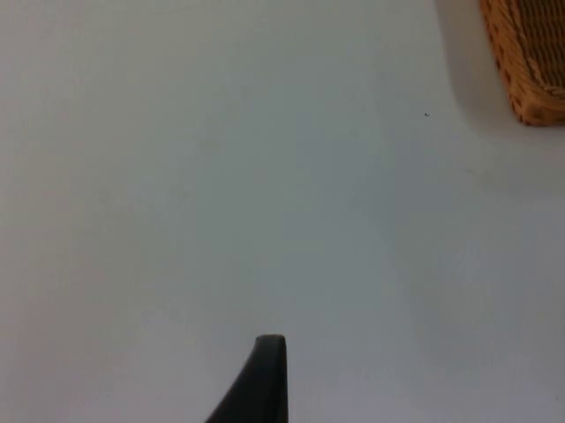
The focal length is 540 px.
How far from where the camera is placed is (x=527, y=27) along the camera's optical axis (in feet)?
1.574

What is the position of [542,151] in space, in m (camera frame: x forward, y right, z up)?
(0.446, 0.209, 0.057)

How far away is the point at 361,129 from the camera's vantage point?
1.481 feet

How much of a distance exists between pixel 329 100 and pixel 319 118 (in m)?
0.020

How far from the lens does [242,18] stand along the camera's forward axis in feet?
1.626

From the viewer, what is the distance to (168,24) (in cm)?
49.1

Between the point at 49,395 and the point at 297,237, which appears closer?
the point at 49,395

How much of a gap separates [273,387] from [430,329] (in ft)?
1.051

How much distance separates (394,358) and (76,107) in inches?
12.71

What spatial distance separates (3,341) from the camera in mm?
376

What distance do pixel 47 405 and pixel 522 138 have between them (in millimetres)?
410

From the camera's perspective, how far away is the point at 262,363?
9.7 centimetres

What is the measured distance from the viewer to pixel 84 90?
18.13 inches

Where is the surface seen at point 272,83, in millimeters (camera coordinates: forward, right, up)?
(468, -12, 119)

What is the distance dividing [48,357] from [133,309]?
63 millimetres

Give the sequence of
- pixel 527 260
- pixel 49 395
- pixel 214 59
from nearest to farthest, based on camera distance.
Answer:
pixel 49 395 < pixel 527 260 < pixel 214 59

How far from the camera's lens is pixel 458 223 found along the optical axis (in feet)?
1.374

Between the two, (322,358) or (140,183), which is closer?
(322,358)

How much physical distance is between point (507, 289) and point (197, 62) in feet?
1.031

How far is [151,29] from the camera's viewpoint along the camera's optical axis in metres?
0.488

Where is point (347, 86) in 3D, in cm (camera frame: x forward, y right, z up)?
(46.8, 5.3, 11.6)

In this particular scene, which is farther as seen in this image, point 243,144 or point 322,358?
point 243,144

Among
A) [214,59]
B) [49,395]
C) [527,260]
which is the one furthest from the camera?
[214,59]
